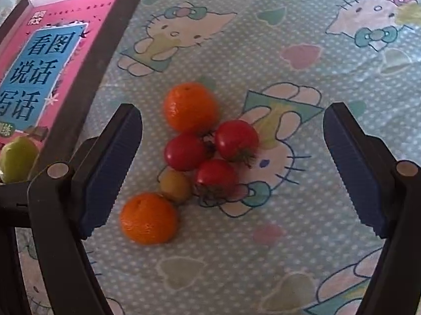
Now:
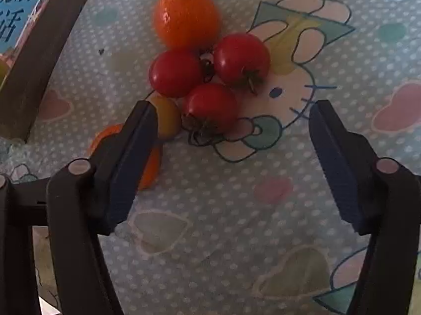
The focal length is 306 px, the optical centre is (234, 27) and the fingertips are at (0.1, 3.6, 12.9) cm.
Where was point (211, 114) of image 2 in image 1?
[216, 182]
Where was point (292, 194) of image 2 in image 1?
[281, 237]
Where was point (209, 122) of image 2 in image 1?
[214, 188]
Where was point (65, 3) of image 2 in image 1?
[81, 91]
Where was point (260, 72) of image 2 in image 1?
[251, 149]
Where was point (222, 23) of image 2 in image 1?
[218, 110]
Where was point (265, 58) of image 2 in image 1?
[254, 138]
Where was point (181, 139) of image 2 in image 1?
[192, 202]
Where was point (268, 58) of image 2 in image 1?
[256, 137]
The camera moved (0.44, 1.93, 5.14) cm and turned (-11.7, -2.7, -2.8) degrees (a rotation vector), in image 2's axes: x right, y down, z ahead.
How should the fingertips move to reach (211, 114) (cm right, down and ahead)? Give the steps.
Match in image 1: (216, 182)
Lens distortion: too large to triangulate
Depth: about 14.9 cm
Right of the camera: about -1.2 cm
Down from the camera: about 4.4 cm
From the fingertips = (right, down, depth) - fingertips = (-1.2, 4.4, 14.9) - (0.1, 3.6, 12.9) = (-1.3, 0.8, 2.0) cm
Would closing now pinch that exact spot? no
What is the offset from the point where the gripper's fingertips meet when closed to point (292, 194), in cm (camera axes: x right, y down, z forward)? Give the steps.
Match in image 1: (281, 237)
Lens distortion: too large to triangulate
Depth: about 12.3 cm
Right of the camera: about 2.6 cm
Down from the camera: about 7.7 cm
From the fingertips = (right, down, depth) - fingertips = (2.6, 7.7, 12.3) - (0.1, 3.6, 12.9) = (2.5, 4.1, -0.6) cm
Would closing now pinch that exact spot? no
